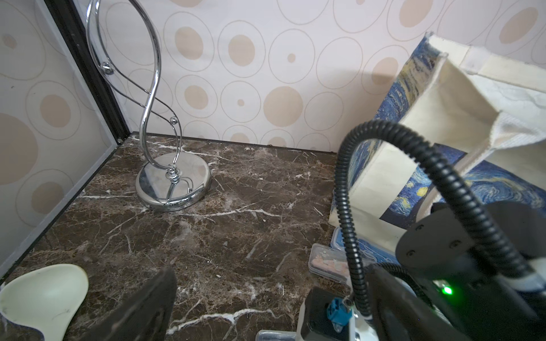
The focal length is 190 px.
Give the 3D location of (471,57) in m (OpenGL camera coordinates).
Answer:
(0.307, 0.162, -0.293)

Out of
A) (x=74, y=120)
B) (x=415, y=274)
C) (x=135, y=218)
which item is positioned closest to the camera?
(x=415, y=274)

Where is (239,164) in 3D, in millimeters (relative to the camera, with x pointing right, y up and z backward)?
(-79, 14, -474)

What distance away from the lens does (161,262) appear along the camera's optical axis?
30.3cm

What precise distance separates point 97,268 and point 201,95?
380 mm

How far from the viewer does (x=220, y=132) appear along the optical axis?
549 millimetres

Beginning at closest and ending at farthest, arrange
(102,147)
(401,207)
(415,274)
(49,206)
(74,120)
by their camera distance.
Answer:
(415,274) < (401,207) < (49,206) < (74,120) < (102,147)

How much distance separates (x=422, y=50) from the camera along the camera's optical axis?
0.681ft

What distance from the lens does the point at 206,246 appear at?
327mm

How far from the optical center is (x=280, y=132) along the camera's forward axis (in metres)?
0.553

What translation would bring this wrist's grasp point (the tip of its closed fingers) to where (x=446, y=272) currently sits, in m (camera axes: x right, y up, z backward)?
(0.096, -0.002, -0.009)

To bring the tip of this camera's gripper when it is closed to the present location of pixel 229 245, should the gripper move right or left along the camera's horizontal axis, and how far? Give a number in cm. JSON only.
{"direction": "left", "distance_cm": 7.3}

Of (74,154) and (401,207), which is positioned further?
(74,154)

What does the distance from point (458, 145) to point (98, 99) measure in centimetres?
68.1

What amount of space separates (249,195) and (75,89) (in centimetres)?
42.8

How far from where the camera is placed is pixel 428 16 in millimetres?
380

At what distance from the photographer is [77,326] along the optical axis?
0.787ft

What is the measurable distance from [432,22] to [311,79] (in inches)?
9.95

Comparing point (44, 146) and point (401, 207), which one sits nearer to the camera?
point (401, 207)

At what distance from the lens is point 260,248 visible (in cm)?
33.8

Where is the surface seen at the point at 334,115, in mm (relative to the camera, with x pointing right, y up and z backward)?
(173, 139, -518)

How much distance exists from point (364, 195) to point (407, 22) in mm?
350

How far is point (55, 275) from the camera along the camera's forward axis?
0.235m

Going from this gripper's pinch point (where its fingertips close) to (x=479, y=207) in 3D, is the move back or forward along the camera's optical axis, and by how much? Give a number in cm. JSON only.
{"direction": "back", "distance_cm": 1.9}

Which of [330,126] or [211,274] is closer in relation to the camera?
[211,274]

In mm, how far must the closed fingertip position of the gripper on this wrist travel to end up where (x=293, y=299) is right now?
239

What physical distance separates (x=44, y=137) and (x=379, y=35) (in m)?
0.682
